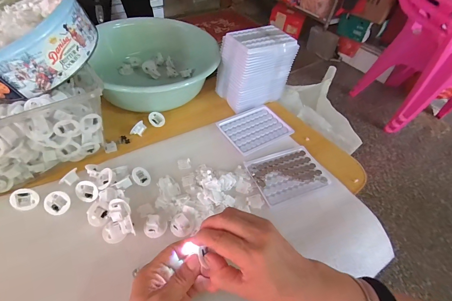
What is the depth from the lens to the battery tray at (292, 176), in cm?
43.4
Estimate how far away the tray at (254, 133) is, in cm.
50.8
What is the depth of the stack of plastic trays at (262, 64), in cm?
54.3
